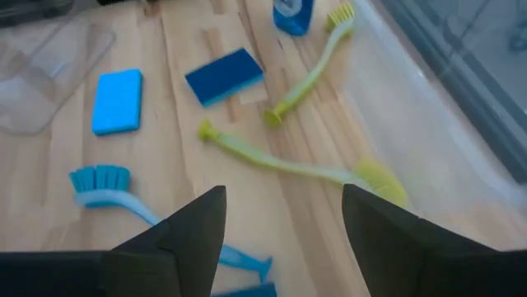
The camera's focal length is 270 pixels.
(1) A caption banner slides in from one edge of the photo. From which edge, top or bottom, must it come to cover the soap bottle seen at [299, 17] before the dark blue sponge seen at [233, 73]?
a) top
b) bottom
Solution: a)
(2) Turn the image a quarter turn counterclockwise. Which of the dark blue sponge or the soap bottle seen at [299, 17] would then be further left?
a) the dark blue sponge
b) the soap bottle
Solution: b)
